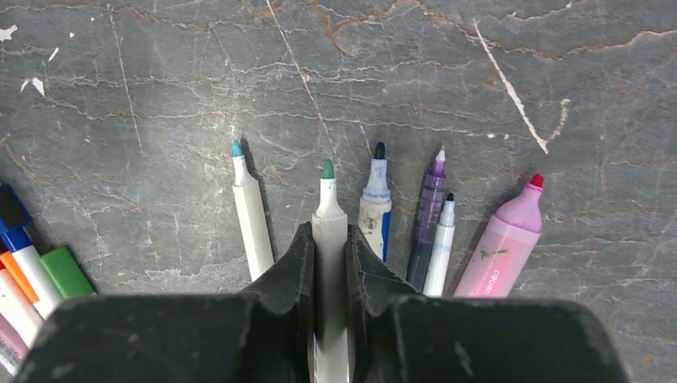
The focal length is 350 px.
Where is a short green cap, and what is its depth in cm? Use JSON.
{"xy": [60, 265], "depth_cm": 17.9}
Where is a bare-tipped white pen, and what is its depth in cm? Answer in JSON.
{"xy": [245, 185], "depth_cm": 16.3}
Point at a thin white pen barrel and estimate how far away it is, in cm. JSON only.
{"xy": [433, 286], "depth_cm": 17.4}
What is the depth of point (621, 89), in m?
0.151
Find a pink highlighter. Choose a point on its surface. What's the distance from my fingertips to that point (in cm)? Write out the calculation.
Where the fingertips would meet: pixel (333, 231), depth ≈ 15.0 cm
Pink highlighter: pixel (508, 239), depth ≈ 15.8 cm
Forward = object depth - fingertip depth = 15.8 - 15.0 = 0.8 cm
Right of the fingertips ≈ 8.1 cm
Down from the fingertips ≈ 0.5 cm
Straight-line distance = √(forward² + right² + down²) = √(0.8² + 8.1² + 0.5²) = 8.2 cm
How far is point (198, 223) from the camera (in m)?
0.178
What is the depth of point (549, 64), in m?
0.150
